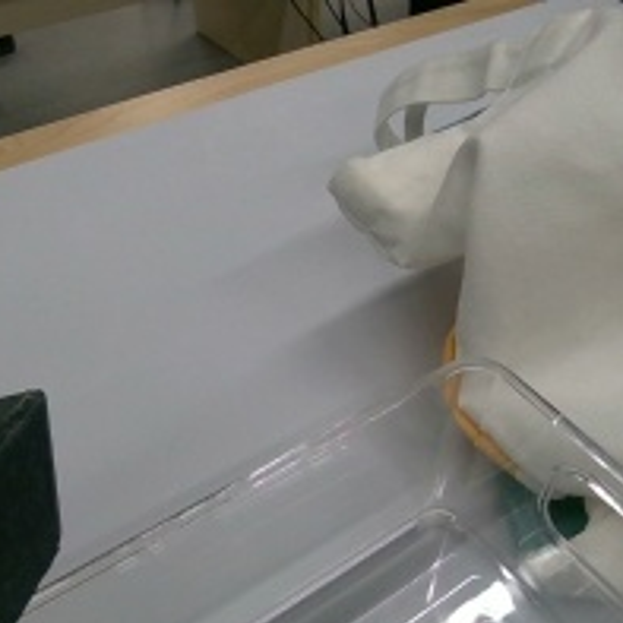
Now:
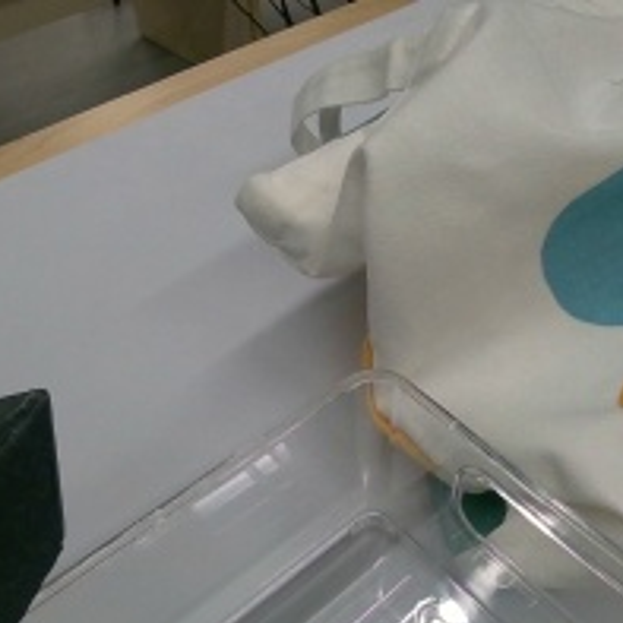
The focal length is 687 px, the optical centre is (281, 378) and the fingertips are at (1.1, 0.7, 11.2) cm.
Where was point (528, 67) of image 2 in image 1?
out of view
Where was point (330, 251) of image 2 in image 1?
[424, 241]
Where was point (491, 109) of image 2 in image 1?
[611, 111]
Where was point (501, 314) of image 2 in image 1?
[594, 321]
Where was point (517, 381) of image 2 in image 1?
[605, 389]
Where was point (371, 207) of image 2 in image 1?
[478, 198]
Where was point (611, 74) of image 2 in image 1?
out of view
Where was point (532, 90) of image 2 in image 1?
out of view
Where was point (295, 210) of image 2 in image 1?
[391, 197]
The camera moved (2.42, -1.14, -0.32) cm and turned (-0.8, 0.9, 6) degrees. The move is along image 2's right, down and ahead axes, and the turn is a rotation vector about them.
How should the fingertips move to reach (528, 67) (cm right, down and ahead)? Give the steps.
Same point in image 1: out of view, so can't triangulate
Depth: about 24.2 cm
Right of the camera = (x - centre x) * depth / focal length = (528 - 281) * 24.2 / 687 = 8.7 cm
Down from the camera = (y - centre y) * depth / focal length = (67 - 378) * 24.2 / 687 = -11.0 cm
Offset = (right, down, depth) - fingertips = (8.7, -11.0, 24.2) - (1.1, 0.7, 11.2) = (7.6, -11.7, 13.0) cm
Between the fingers? no
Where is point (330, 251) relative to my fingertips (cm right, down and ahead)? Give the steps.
Same point in image 1: (424, 241)
Lens distortion: small
Without the rotation = (424, 241) rotated by (0.8, -0.9, -6) degrees = (398, 218)
Disparity in x = 398 - 330 = 68 px
Pixels from centre = 398 - 281 = 117 px
Depth = (focal length * move right - pixels from centre * move ahead) / disparity = (687 * 2.42 - 117 * (-0.32)) / 68 = (1662.54 - (-37.44)) / 68 = 1699.98 / 68 = 25.0 cm
Right of the camera = (x - centre x) * depth / focal length = (330 - 281) * 25.0 / 687 = 1.8 cm
Down from the camera = (y - centre y) * depth / focal length = (251 - 378) * 25.0 / 687 = -4.6 cm
Offset = (right, down, depth) - fingertips = (1.8, -4.6, 25.0) - (1.1, 0.7, 11.2) = (0.7, -5.3, 13.8) cm
Between the fingers? no
